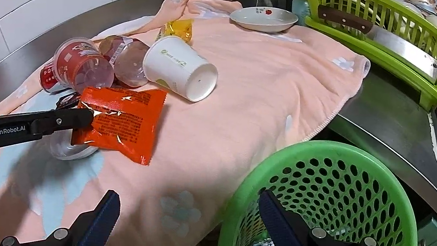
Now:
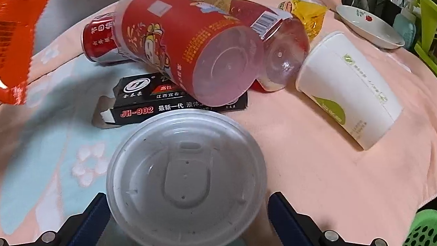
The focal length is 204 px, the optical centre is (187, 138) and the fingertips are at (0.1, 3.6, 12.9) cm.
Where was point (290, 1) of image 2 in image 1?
[165, 24]
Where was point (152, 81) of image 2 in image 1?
[73, 95]
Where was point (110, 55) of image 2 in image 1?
[56, 86]
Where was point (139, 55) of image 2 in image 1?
[66, 83]
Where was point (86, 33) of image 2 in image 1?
[41, 75]
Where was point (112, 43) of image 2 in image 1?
[55, 79]
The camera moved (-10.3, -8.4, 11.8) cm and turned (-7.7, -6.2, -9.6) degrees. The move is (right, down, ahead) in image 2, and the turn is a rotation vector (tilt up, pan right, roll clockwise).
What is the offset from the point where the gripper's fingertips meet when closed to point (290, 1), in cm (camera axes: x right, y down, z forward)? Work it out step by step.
In image 1: (165, 24)
Lens distortion: too large to triangulate
Depth by eye ~ 20.1 cm
Right of the camera ~ 13.7 cm
Down from the camera ~ -18.3 cm
Offset = (right, down, depth) - fingertips = (13.7, -18.3, 20.1) - (0.1, 3.6, 12.9) = (13.6, -21.9, 7.2) cm
Between the fingers? no
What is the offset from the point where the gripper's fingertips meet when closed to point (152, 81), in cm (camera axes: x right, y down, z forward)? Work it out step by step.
In image 1: (73, 95)
Lens distortion: too large to triangulate
Depth by eye ~ 17.0 cm
Right of the camera ~ -3.0 cm
Down from the camera ~ -4.9 cm
Offset = (right, down, depth) - fingertips = (-3.0, -4.9, 17.0) - (0.1, 3.6, 12.9) = (-3.1, -8.5, 4.1) cm
Between the fingers? no
